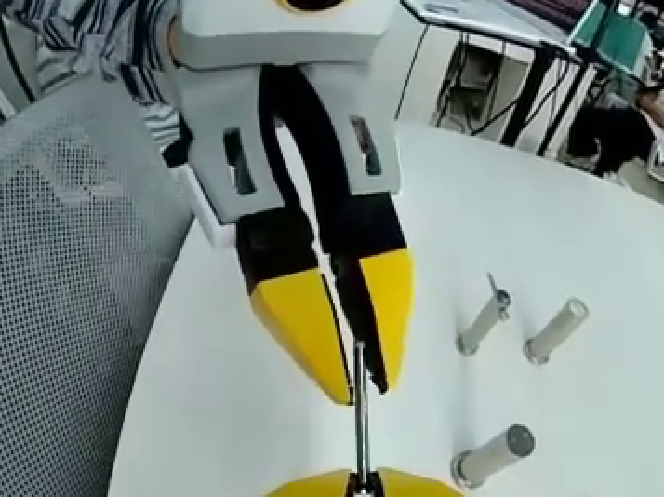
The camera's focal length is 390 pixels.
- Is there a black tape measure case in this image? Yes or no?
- No
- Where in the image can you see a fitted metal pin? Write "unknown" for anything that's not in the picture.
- <484, 319>
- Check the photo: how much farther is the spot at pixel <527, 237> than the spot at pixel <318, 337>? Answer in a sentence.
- The camera's distance to the spot at pixel <527, 237> is greater than its distance to the spot at pixel <318, 337> by 11.0 in.
